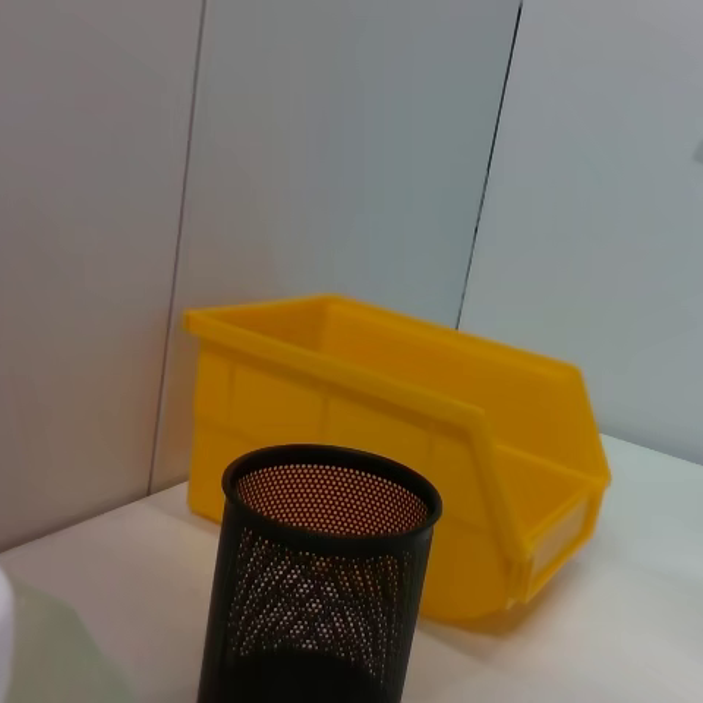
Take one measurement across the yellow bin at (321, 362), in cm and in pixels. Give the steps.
True size ≈ 23.4 cm
Opposite edges: (196, 400), (595, 520)
Size in pixels = √((595 - 196)² + (520 - 400)²) = 417 px
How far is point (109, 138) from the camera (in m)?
0.44
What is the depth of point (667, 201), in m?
0.77
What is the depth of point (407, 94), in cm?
66.8
